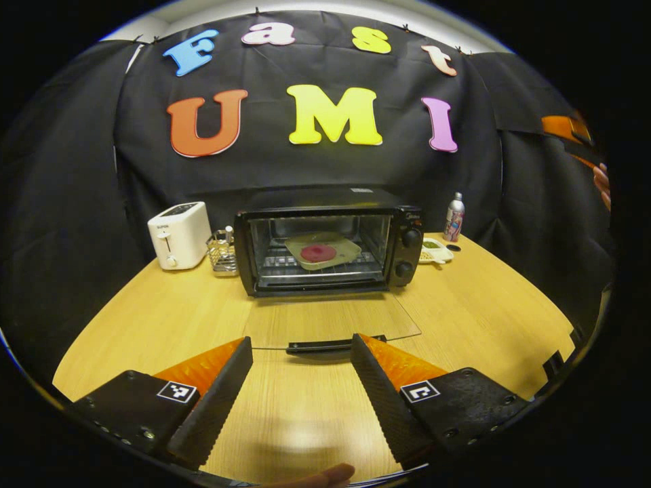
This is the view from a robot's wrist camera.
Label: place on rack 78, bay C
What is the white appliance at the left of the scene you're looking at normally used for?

It is a toaster, used for browning slices of bread.

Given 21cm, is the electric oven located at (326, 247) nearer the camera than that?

No.

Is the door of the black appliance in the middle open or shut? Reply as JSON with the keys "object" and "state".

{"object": "black appliance door", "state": "open"}

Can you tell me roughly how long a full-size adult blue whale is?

An adult blue whale is usually about 25 metres long, and some reach around 30 metres.

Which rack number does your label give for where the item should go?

Rack 78

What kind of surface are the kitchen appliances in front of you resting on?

A light wooden tabletop

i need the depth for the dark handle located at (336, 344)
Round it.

Approximately 24cm.

